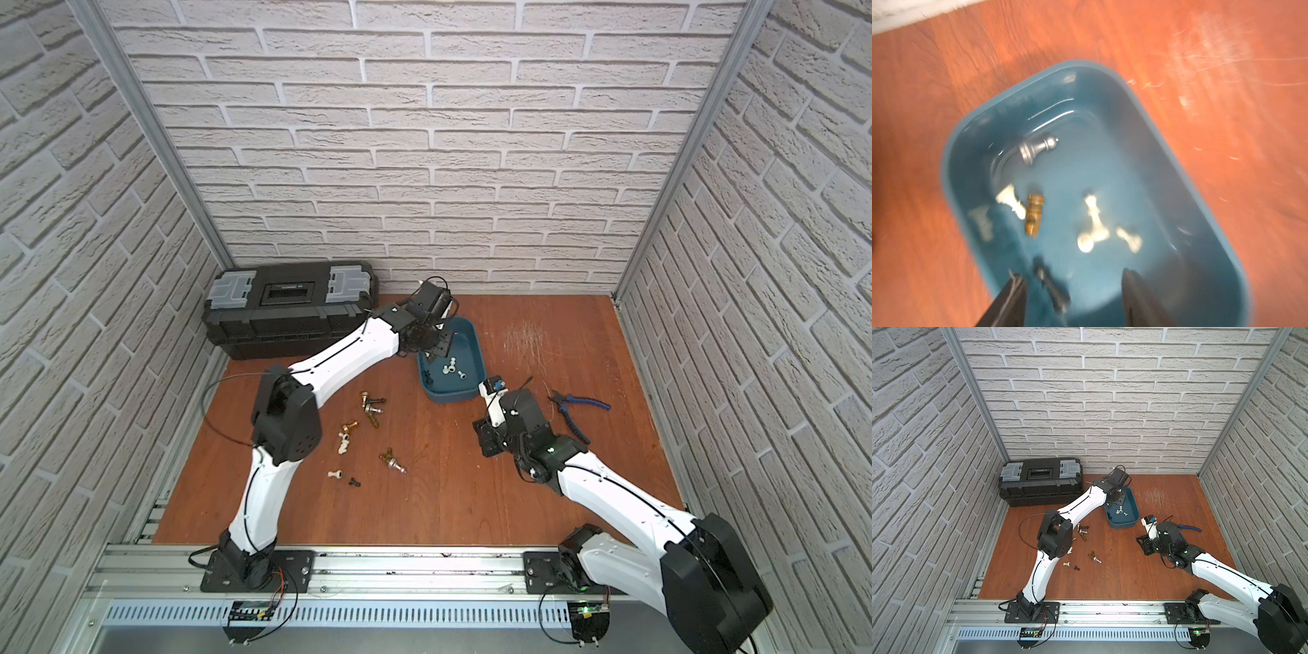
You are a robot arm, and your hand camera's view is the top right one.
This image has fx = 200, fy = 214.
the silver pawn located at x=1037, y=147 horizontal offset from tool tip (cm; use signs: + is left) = 4
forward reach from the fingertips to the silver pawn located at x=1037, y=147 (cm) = 14
